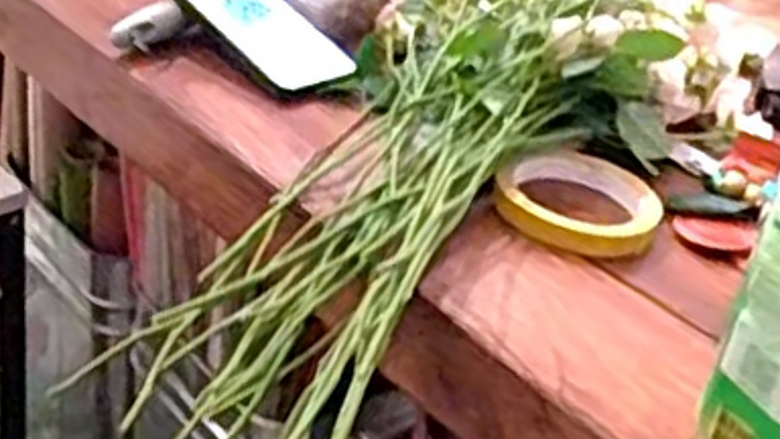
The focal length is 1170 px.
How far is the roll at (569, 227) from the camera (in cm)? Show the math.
Opposite edges: (495, 179), (658, 228)
Real size: about 10.3 cm
Size in pixels = sqrt((658 - 495)^2 + (228 - 179)^2) = 170 px
Distance from the camera = focal length * real size / size in pixels = 1170 * 10.3 / 170 = 70.9 cm
